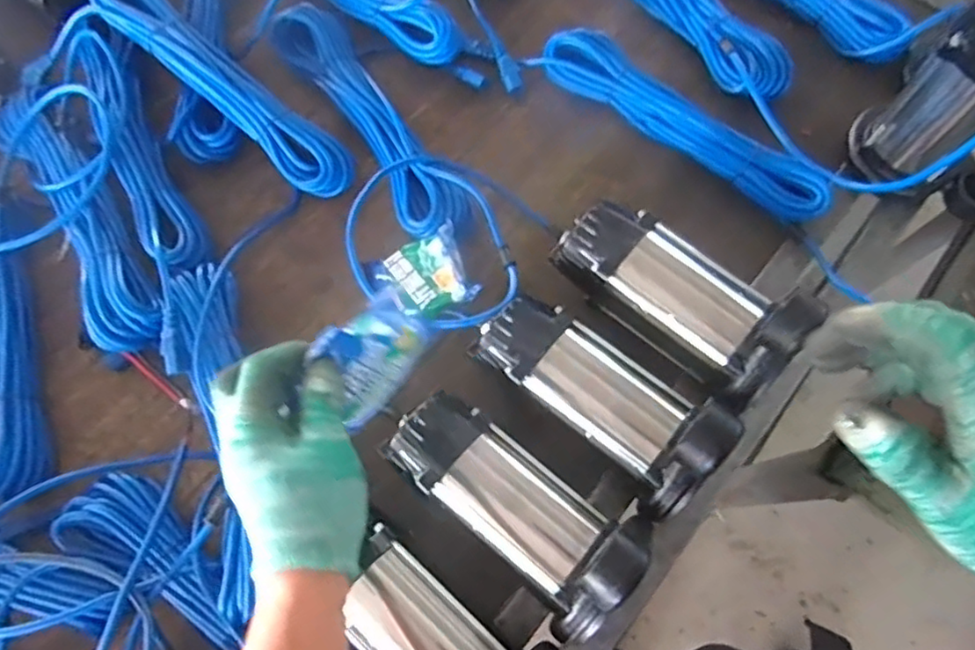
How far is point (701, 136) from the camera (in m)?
0.704
